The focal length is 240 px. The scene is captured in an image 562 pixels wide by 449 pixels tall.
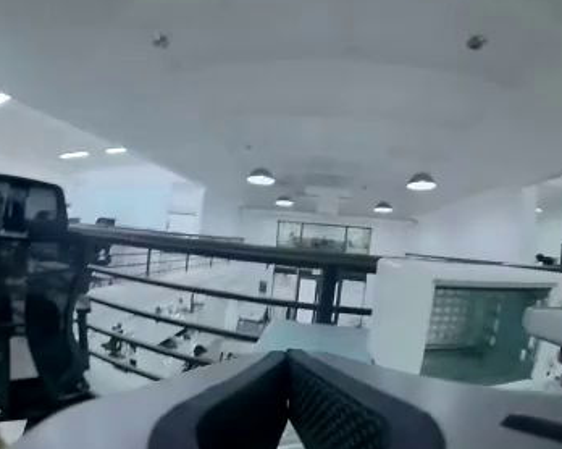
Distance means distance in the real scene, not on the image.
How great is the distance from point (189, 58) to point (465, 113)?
13.429ft

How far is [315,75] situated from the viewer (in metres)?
3.017

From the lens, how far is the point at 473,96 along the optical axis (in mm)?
2720

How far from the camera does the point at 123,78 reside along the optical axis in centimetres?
236.0

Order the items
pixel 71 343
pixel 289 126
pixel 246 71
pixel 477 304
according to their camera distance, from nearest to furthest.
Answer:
pixel 477 304 < pixel 71 343 < pixel 246 71 < pixel 289 126

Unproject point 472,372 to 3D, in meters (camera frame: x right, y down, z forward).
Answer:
(0.456, 0.350, 0.436)

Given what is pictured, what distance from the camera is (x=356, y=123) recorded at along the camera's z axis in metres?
3.844

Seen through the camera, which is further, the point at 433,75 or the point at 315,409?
the point at 433,75

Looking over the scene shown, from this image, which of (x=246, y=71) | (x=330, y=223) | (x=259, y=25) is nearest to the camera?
(x=259, y=25)

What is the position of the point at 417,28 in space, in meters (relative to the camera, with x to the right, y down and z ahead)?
(1.506, -2.185, 2.078)

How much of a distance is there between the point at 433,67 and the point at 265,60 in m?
2.164

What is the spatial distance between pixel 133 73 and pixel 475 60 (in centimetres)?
419.5

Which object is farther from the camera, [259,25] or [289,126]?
[289,126]

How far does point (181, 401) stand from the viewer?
0.207 feet

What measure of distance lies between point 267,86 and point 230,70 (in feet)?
1.902

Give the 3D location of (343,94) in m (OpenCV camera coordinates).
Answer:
(0.910, -1.914, 3.294)

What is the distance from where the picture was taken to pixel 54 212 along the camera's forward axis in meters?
0.615

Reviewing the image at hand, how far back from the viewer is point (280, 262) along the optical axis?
0.978 metres

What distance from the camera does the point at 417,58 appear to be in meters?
2.466

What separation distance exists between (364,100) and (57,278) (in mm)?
3936

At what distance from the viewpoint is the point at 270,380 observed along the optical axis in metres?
0.091

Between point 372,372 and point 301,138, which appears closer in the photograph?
point 372,372

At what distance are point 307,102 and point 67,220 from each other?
3624 mm
